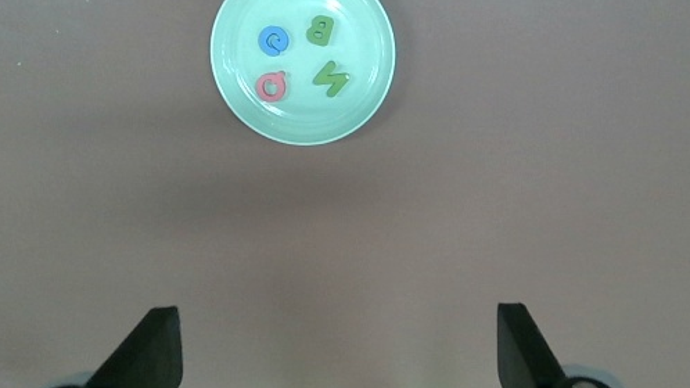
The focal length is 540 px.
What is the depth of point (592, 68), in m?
0.59
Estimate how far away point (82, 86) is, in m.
0.61
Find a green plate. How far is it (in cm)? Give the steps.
Position in the image: (302, 33)
Edge pixels: (211, 52), (395, 52)
Size in the image = 395 − 211 = 184 px
Actual size ≈ 19.7 cm
Distance from the camera = focal length × actual size ÷ size in the image = 540 × 19.7 ÷ 184 = 57.8 cm
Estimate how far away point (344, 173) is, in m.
0.62
